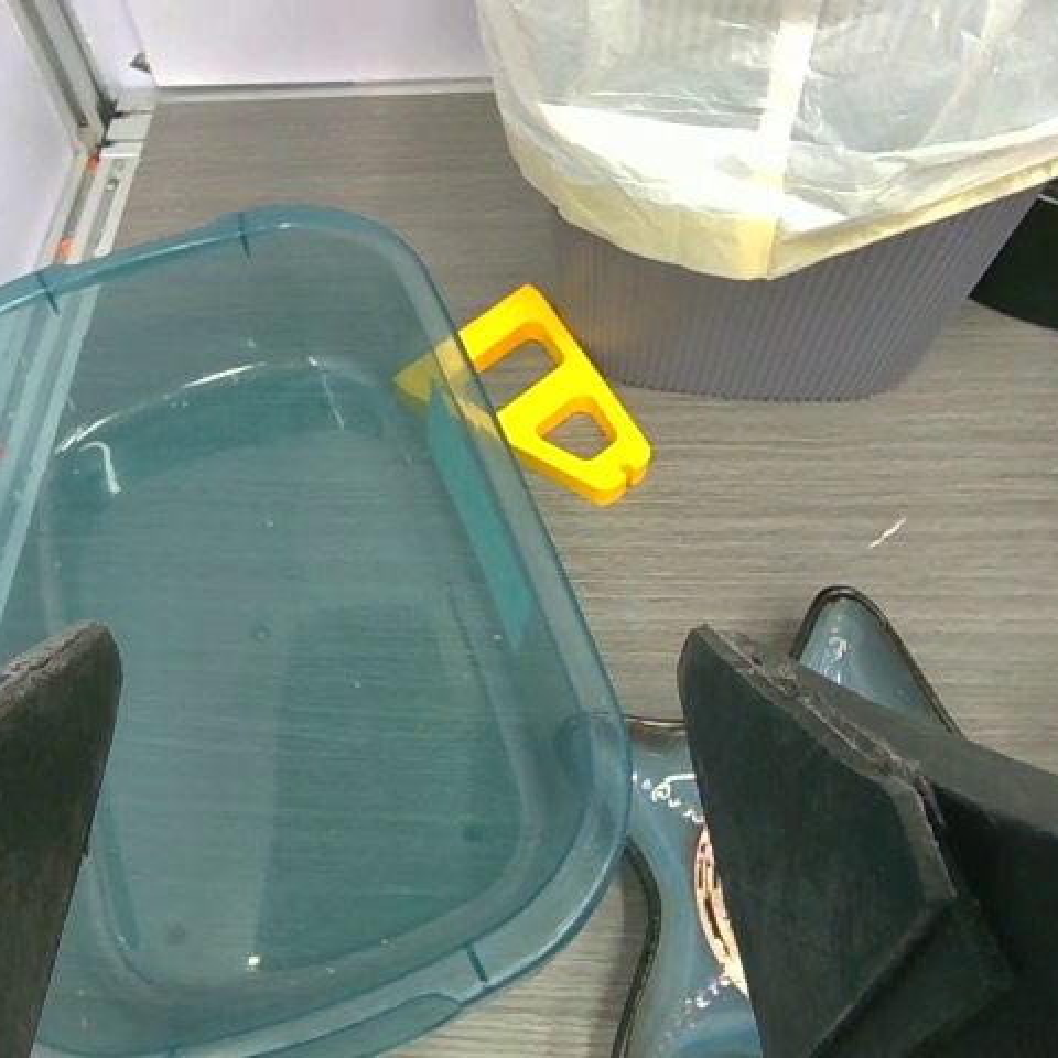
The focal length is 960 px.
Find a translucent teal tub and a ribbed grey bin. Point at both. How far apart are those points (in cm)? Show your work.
Translucent teal tub: pixel (175, 479), depth ≈ 49.7 cm
Ribbed grey bin: pixel (812, 336), depth ≈ 44.2 cm
Difference in the image plane ≈ 31.8 cm
Depth difference = 49.7 - 44.2 = 5.5 cm
Total distance = sqrt(difference in the image plane^2 + depth difference^2) = sqrt(31.8^2 + 5.5^2) = 32.3 cm
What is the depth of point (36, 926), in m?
0.114
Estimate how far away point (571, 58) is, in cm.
31.4
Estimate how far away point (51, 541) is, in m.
0.483
